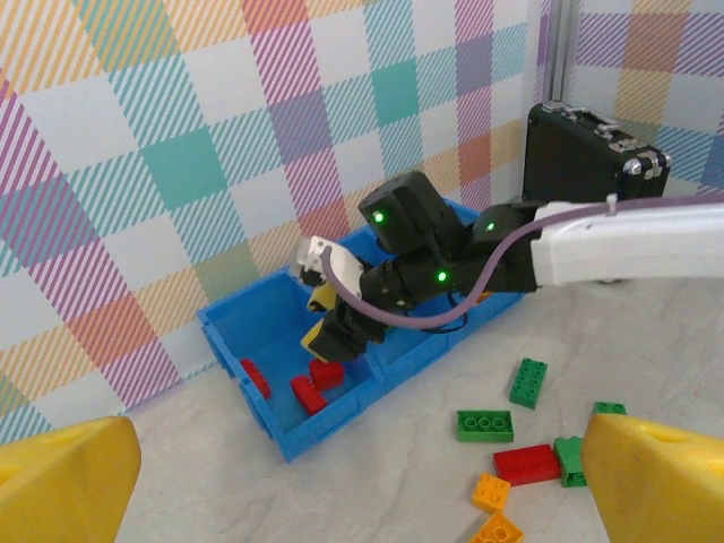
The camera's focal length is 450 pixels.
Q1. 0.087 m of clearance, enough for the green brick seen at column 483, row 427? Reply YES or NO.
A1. YES

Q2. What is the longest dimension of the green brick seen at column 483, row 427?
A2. 0.065 m

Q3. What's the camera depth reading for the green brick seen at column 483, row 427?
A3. 0.520 m

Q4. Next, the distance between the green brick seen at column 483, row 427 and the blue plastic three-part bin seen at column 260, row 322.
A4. 0.355 m

